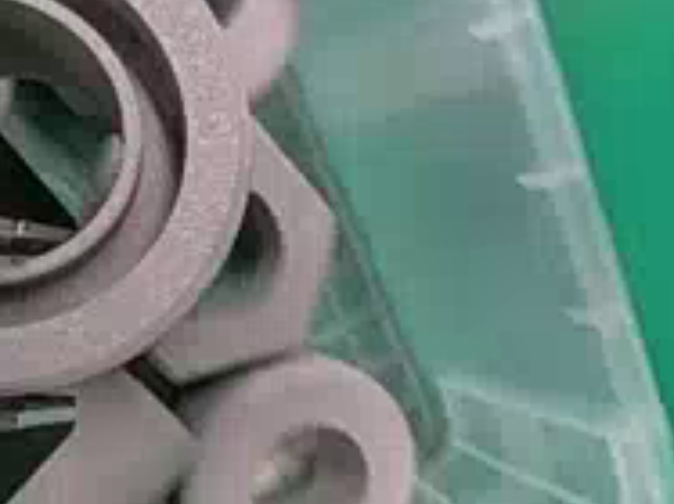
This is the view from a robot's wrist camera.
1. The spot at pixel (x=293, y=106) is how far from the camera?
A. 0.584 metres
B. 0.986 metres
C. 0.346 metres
C
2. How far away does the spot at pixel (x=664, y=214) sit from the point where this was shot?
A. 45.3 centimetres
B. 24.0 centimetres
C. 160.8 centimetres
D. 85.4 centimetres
A
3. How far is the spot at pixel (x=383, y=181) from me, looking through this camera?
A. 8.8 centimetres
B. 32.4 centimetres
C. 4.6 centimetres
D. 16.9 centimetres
B
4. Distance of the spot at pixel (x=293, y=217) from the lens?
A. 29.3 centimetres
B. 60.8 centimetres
A
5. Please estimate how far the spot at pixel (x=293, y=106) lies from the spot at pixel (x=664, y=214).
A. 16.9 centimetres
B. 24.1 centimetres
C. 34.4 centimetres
B
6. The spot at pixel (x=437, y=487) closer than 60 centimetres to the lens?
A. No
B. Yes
B
